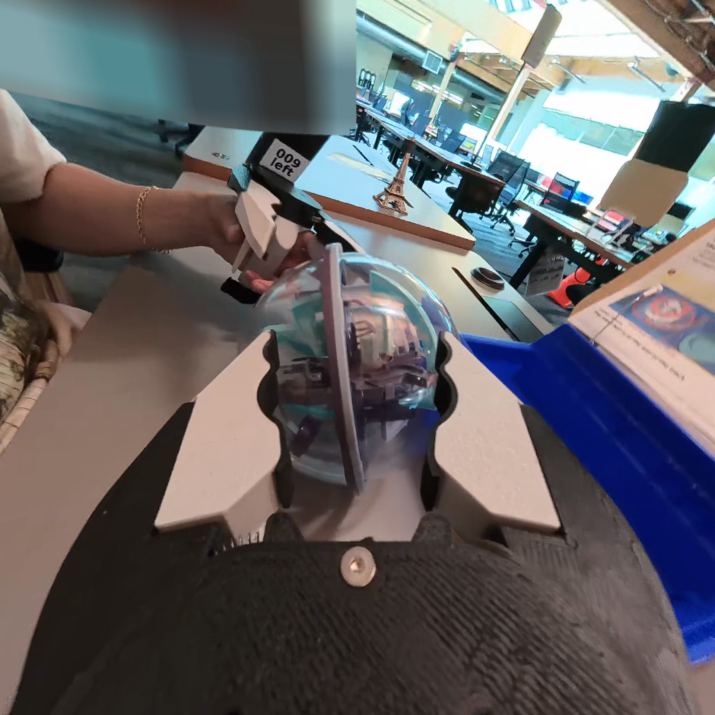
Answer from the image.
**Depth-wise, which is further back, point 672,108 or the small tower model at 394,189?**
Point 672,108 is deeper.

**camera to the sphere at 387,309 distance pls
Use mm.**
Approximately 157mm.

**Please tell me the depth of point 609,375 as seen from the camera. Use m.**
Roughly 0.333m from the viewpoint.

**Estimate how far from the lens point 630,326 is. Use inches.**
Approximately 13.8in.

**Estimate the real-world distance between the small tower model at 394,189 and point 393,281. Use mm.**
Around 761mm.

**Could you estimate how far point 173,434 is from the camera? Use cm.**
Roughly 7.8cm.

